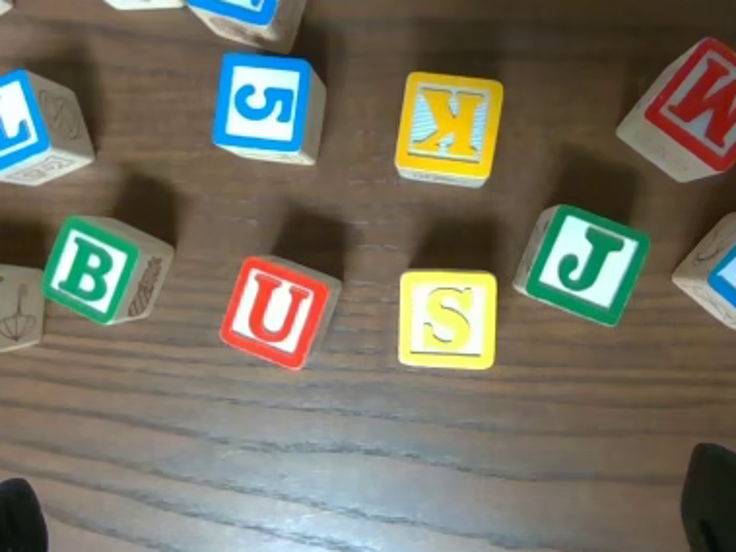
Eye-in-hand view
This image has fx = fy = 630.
[request] On the image's horizontal axis, does the yellow cube at 447,339 fall left or right of the green-topped cube at 585,255?
(A) left
(B) right
[reply] A
[request] Image-space vertical direction needed to move the green-topped cube at 585,255 onto the yellow cube at 447,339: up or down?
(A) down
(B) up
[reply] A
